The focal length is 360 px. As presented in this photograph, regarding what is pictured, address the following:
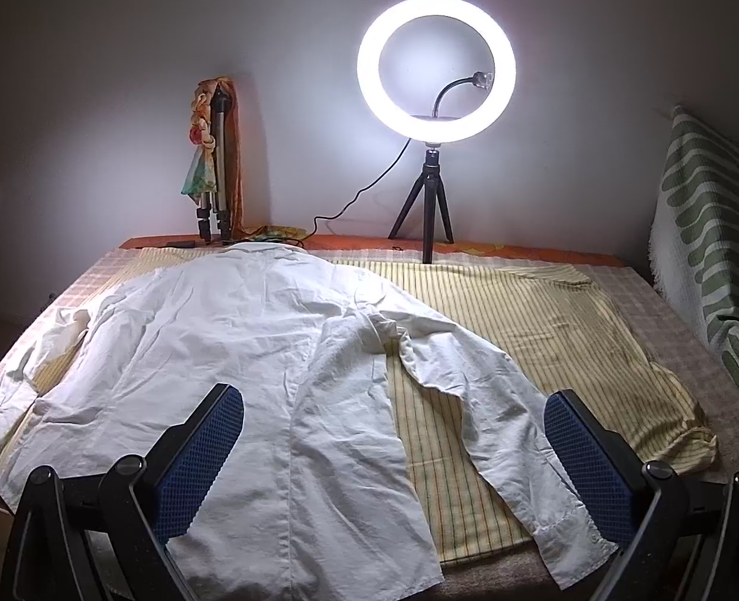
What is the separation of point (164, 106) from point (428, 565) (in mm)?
850

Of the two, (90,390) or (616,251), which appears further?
(616,251)

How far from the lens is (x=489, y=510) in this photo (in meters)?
0.27

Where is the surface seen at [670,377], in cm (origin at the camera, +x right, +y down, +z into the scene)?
(42.2, 11.5, 37.5)

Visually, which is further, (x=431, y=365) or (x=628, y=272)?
(x=628, y=272)

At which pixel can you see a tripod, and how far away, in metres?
(430,199), 0.624 metres

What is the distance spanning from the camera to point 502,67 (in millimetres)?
459

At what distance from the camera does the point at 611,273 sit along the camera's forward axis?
0.64 metres

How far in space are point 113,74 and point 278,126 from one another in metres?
0.45

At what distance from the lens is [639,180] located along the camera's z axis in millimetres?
607

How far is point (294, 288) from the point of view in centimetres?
53.9

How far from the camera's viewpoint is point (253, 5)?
480 millimetres

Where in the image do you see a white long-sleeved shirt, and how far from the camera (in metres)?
(248,380), 0.395 metres

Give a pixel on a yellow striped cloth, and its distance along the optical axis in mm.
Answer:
(543, 327), 489 mm

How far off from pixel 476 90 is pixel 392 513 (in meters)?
0.62

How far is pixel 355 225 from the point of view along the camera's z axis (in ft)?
2.40

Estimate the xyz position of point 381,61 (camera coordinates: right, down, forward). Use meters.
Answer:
(0.014, -0.394, 0.508)

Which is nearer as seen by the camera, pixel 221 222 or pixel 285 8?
pixel 285 8

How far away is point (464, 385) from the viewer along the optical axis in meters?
0.36

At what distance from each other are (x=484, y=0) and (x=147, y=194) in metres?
0.81
